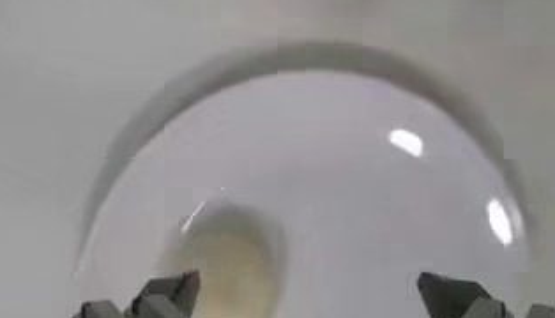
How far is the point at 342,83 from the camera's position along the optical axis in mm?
362

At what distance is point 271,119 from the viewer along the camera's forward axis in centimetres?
36.6

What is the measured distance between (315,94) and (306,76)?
13 mm

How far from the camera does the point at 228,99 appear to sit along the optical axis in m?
0.363

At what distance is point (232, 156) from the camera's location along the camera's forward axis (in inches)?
14.63

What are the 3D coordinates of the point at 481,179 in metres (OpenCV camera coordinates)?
(0.140, 0.014, 0.394)

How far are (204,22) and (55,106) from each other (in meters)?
0.109

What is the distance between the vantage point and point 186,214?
1.230ft

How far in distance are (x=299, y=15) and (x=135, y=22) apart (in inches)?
4.23

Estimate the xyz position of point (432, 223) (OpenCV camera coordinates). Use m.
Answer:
(0.107, 0.044, 0.399)

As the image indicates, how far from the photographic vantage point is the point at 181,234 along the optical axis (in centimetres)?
37.5

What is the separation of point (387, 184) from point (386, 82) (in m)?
0.071

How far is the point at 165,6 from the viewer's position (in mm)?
375

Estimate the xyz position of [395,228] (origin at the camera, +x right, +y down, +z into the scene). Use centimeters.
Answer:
(8.0, 4.7, 39.6)

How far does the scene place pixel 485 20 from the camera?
0.401 m

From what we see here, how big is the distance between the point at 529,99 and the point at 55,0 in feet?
1.077

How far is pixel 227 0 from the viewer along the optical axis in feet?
1.243

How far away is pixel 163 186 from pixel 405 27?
0.195m
